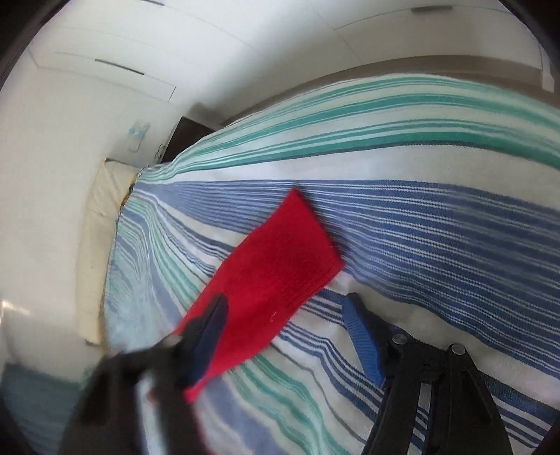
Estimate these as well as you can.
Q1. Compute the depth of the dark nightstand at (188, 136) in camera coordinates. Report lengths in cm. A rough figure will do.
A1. 135 cm

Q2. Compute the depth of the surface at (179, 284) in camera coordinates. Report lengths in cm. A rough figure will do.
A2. 33 cm

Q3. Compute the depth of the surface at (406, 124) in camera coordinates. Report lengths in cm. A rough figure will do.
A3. 9 cm

